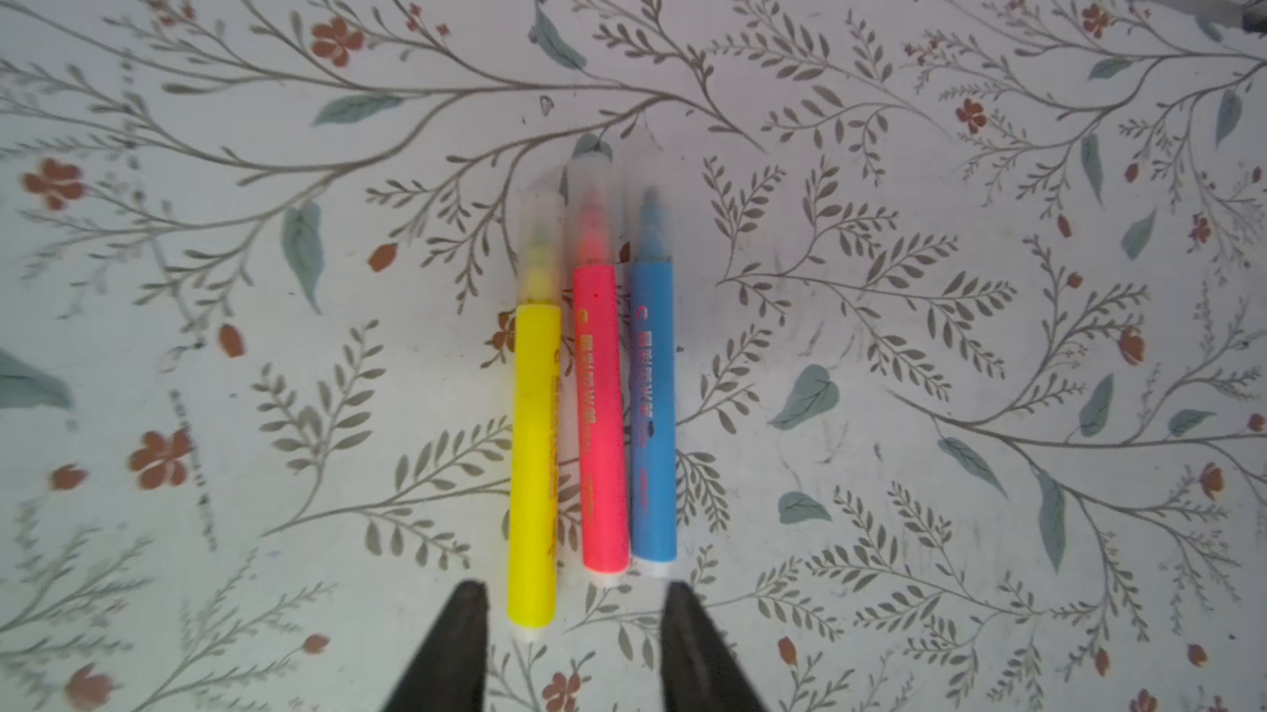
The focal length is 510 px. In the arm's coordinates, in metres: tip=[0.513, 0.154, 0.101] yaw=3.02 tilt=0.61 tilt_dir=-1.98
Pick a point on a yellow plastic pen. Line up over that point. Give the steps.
Yellow plastic pen: at (532, 460)
Where the gripper would land: (527, 521)
Offset right in the image: about 0.001 m
Offset up in the image: about 0.017 m
Image right, in the arm's axes = (cos(yaw), sin(yaw)) = (cos(3.02), sin(3.02)) = (-0.993, 0.121)
Image up, in the arm's axes = (-sin(yaw), cos(yaw)) = (-0.121, -0.993)
Move = offset right * image right + offset up * image up = 0.001 * (-0.993, 0.121) + 0.017 * (-0.121, -0.993) = (-0.003, -0.017) m
New position = tip + move = (0.513, 0.154) + (-0.003, -0.017) = (0.510, 0.137) m
Distance to move = sqrt((-0.003)^2 + (-0.017)^2) = 0.017 m
Lined up before the move (within 0.02 m)? 0.017 < 0.02, so yes
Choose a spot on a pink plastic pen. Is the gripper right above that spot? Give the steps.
Pink plastic pen: at (600, 422)
Where the gripper would land: (527, 521)
Offset right in the image: about 0.023 m
Offset up in the image: about 0.028 m
Image right, in the arm's axes = (cos(yaw), sin(yaw)) = (cos(3.02), sin(3.02)) = (-0.993, 0.121)
Image up, in the arm's axes = (-sin(yaw), cos(yaw)) = (-0.121, -0.993)
Move = offset right * image right + offset up * image up = 0.023 * (-0.993, 0.121) + 0.028 * (-0.121, -0.993) = (-0.026, -0.025) m
New position = tip + move = (0.513, 0.154) + (-0.026, -0.025) = (0.487, 0.129) m
Distance to move = sqrt((-0.026)^2 + (-0.025)^2) = 0.036 m
Lined up (within 0.02 m)? 0.036 >= 0.02, so no
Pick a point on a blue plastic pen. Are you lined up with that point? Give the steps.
Blue plastic pen: at (652, 412)
Where the gripper would land: (527, 521)
Offset right in the image: about 0.041 m
Offset up in the image: about 0.030 m
Image right, in the arm's axes = (cos(yaw), sin(yaw)) = (cos(3.02), sin(3.02)) = (-0.993, 0.121)
Image up, in the arm's axes = (-sin(yaw), cos(yaw)) = (-0.121, -0.993)
Move = offset right * image right + offset up * image up = 0.041 * (-0.993, 0.121) + 0.030 * (-0.121, -0.993) = (-0.044, -0.025) m
New position = tip + move = (0.513, 0.154) + (-0.044, -0.025) = (0.469, 0.129) m
Distance to move = sqrt((-0.044)^2 + (-0.025)^2) = 0.051 m
Lined up (within 0.02 m)? 0.051 >= 0.02, so no
